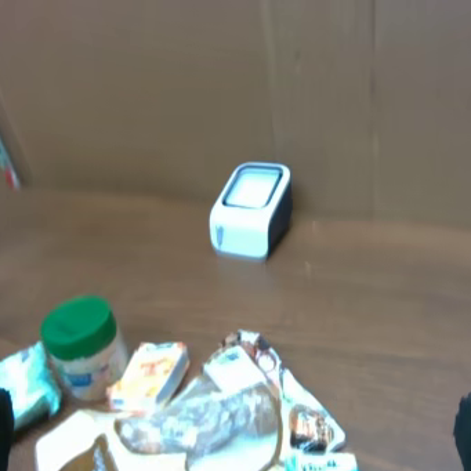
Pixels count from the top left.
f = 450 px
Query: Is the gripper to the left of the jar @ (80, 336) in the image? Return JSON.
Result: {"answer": false}
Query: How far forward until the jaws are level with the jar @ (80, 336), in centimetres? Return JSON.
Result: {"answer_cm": 25.6}
